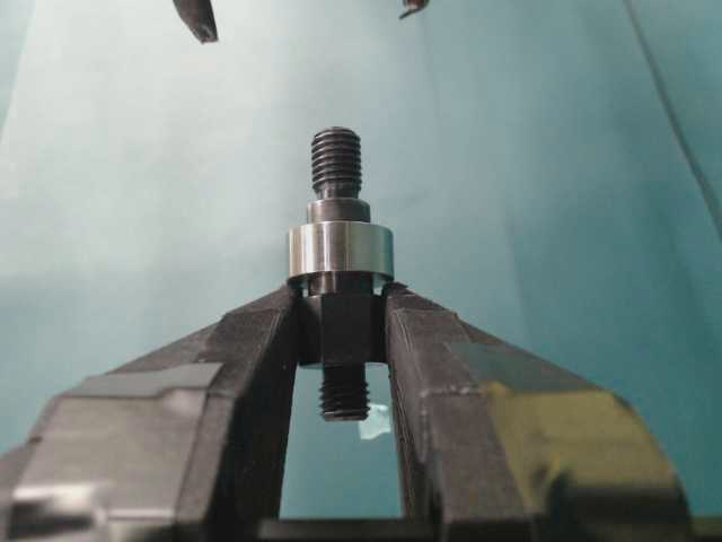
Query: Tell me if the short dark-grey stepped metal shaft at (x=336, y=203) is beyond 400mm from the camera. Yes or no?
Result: No
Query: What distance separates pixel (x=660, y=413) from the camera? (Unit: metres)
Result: 0.267m
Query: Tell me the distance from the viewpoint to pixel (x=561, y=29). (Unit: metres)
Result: 0.372m
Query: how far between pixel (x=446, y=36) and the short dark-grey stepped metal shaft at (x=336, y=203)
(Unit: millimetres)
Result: 250mm
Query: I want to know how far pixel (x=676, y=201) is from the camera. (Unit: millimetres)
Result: 312mm
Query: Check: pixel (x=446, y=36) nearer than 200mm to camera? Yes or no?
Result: No
